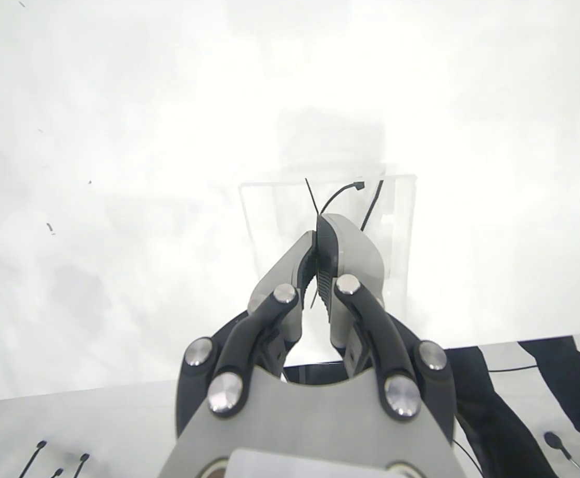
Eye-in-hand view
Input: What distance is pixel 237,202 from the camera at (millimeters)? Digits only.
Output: 180
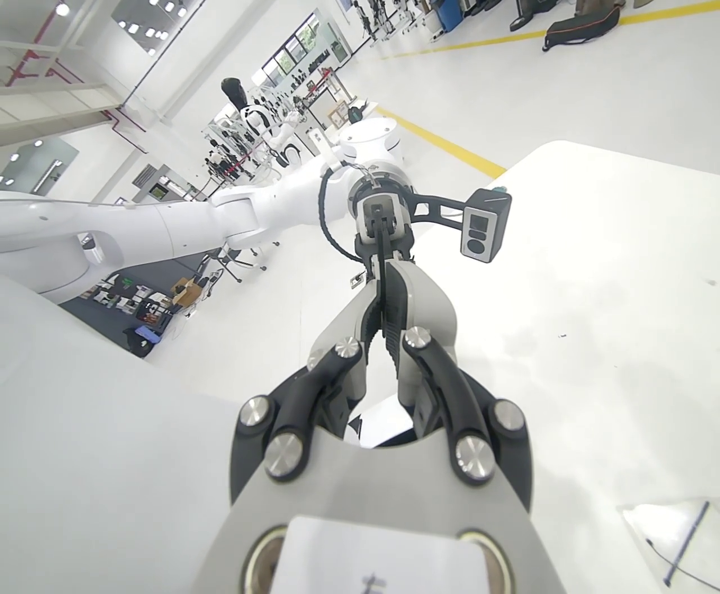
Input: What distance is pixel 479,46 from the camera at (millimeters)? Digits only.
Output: 3210
